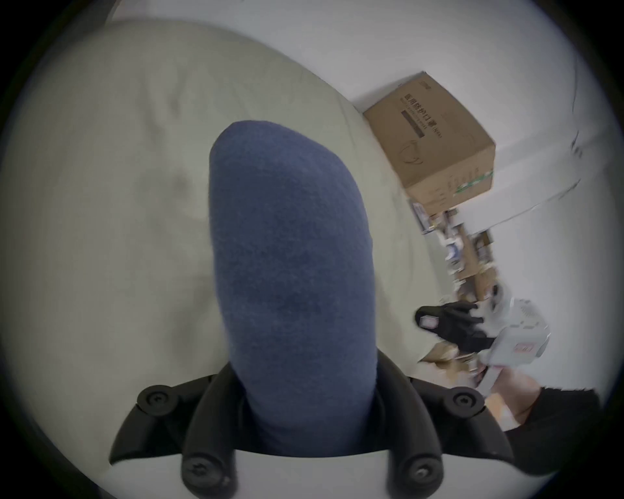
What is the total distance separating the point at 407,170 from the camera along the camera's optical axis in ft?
2.339

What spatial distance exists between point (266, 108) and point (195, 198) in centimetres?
26.6

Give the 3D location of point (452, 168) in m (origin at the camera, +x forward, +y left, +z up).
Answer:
(0.585, -0.592, 0.347)

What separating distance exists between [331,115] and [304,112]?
0.180 m

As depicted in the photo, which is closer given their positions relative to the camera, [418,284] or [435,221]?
[418,284]

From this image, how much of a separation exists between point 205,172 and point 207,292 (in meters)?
0.129

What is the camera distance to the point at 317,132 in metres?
0.379

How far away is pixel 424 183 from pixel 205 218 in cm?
84.4

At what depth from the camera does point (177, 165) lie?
15.0cm

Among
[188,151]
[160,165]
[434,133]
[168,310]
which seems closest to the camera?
[168,310]

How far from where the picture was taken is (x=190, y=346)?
0.376ft

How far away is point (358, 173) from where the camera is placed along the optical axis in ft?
1.406

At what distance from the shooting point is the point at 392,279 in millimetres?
347

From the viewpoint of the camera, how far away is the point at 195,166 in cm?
16.4

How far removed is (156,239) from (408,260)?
0.501 metres

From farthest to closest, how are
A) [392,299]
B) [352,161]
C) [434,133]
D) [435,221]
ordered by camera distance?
[435,221] > [434,133] > [352,161] > [392,299]

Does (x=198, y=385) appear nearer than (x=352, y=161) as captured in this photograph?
Yes

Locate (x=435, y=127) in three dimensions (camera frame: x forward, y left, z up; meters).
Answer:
(0.586, -0.554, 0.553)

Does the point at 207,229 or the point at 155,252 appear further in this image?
the point at 207,229

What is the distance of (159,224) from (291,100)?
445 millimetres

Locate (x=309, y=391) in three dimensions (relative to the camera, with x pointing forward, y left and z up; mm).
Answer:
(51, 1, -48)

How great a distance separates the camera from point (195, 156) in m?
0.167

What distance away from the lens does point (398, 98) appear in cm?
70.8
